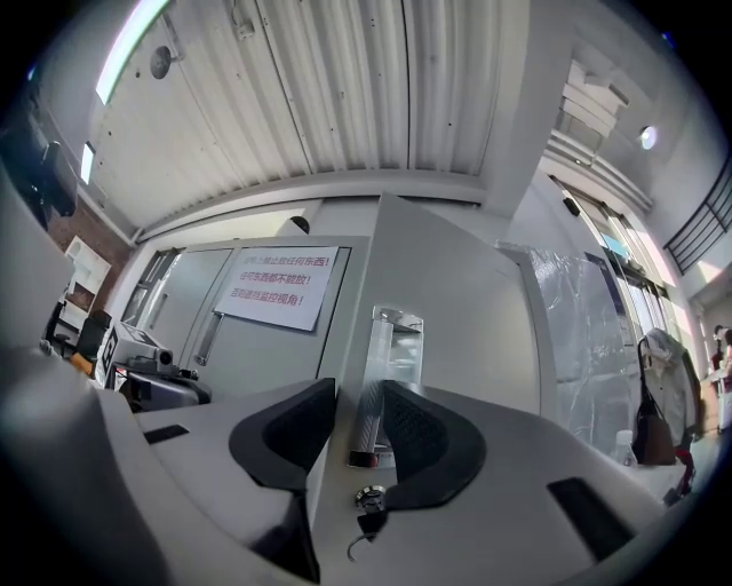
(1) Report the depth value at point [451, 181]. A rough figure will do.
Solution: 92 centimeters
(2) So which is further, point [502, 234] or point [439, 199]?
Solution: Point [439, 199]
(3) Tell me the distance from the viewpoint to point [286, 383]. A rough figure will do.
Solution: 20 centimeters
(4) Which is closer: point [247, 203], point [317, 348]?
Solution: Point [317, 348]
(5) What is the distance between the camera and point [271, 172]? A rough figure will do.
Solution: 117 centimeters
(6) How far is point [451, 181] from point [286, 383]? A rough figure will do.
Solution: 129 centimeters
